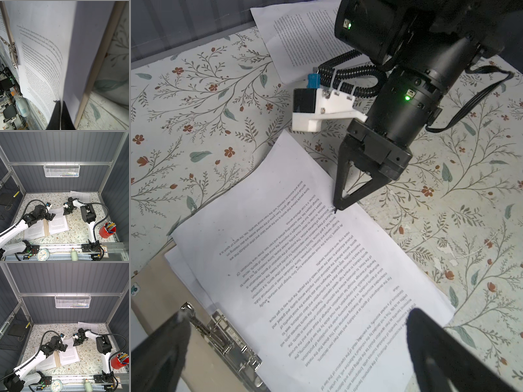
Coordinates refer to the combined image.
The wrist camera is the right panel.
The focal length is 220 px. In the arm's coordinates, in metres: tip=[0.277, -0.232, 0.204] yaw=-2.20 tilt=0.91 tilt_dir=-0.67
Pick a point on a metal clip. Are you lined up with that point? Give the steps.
Metal clip: pixel (229, 336)
Spot straight below the gripper: (288, 313)
Error right in the image ≈ -0.065 m
Error up in the image ≈ -0.020 m
Image right, in the arm's axes = (cos(yaw), sin(yaw)) = (cos(-2.20), sin(-2.20)) = (-0.589, -0.808)
Image up, in the arm's axes = (-sin(yaw), cos(yaw)) = (0.808, -0.589)
Move = error right × image right + error up × image up = -0.065 × (-0.589, -0.808) + (-0.020) × (0.808, -0.589) = (0.022, 0.064) m
Target = tip + move = (0.277, -0.232) + (0.022, 0.064) = (0.299, -0.168) m
Distance to move = √(0.022² + 0.064²) = 0.068 m
Lined up (within 0.02 m)? 0.068 ≥ 0.02, so no
